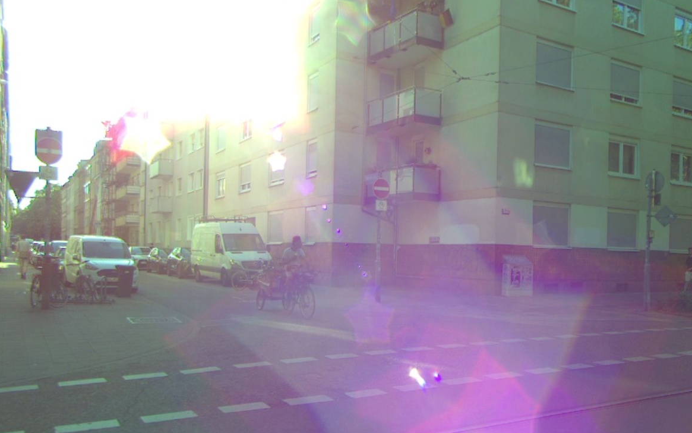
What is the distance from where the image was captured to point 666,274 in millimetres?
24320

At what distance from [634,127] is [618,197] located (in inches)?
113

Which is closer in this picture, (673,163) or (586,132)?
(586,132)

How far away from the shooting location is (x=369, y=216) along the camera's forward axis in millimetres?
24167

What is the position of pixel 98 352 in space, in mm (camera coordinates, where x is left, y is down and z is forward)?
(3607, 1904, 8459)

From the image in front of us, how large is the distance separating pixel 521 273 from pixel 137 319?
12810mm

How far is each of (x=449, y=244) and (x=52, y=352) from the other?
600 inches

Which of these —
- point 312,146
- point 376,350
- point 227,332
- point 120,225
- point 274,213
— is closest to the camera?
point 376,350

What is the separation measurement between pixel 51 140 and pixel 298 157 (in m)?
13.4

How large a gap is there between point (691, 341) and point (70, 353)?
1004cm

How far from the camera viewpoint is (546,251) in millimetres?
20764

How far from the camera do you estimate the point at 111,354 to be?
8.42 meters

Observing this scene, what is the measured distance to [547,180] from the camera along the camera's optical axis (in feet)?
68.5

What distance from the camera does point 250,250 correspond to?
23.5m

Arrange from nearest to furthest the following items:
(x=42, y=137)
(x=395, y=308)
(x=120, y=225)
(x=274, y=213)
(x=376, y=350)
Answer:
1. (x=376, y=350)
2. (x=42, y=137)
3. (x=395, y=308)
4. (x=274, y=213)
5. (x=120, y=225)

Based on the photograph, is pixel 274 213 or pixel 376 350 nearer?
pixel 376 350

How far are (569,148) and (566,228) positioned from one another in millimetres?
2816

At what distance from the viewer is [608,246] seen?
22.4m

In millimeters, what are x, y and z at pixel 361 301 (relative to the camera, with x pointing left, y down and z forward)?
(-439, 2305, 16305)

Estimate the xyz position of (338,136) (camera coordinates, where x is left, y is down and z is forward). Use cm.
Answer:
(28, -305, 2362)

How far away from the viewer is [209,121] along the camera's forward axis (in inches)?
1488

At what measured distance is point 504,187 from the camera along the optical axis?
19805 mm
